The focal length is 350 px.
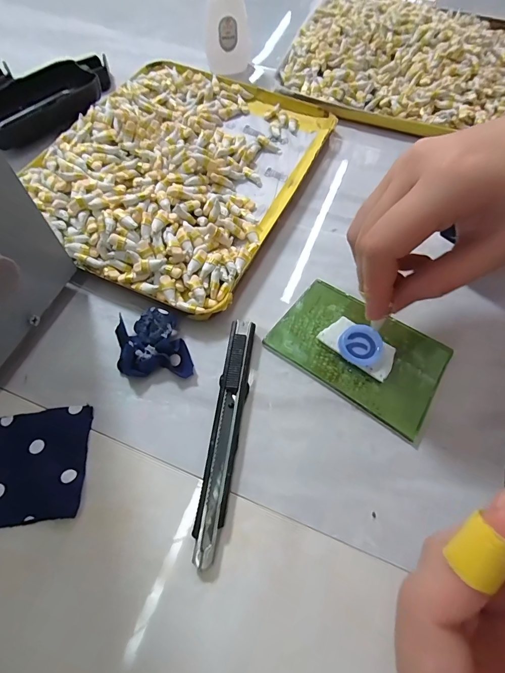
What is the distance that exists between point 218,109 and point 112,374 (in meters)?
0.266

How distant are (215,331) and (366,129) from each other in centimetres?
25.2

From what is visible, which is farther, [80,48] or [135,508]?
[80,48]

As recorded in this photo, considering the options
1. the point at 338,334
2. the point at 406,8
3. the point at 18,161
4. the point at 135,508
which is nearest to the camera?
the point at 135,508

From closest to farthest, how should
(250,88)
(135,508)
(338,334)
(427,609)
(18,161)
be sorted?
(427,609) → (135,508) → (338,334) → (18,161) → (250,88)

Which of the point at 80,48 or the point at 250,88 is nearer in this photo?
the point at 250,88

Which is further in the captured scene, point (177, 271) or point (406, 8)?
point (406, 8)

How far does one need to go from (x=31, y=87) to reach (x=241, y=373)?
33.2 centimetres

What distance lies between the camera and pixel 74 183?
257 millimetres

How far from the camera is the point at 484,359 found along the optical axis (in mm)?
232

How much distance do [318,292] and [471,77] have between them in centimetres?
28.6

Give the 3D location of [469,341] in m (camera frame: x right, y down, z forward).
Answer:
(0.145, 0.003, 0.237)

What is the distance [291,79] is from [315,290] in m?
0.239

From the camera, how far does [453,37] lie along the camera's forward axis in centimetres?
35.2

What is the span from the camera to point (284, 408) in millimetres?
213

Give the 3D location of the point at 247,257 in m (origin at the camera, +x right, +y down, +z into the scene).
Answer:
(-0.003, -0.055, 0.247)

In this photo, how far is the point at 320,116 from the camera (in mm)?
329

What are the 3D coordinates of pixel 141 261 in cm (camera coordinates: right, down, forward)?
(-7.3, -5.0, 23.3)

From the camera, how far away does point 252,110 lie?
0.336 m

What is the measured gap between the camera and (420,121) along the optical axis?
317mm

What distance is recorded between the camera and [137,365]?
21.4cm

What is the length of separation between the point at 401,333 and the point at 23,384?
9.43 inches

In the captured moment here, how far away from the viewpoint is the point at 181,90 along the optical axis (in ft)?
1.111
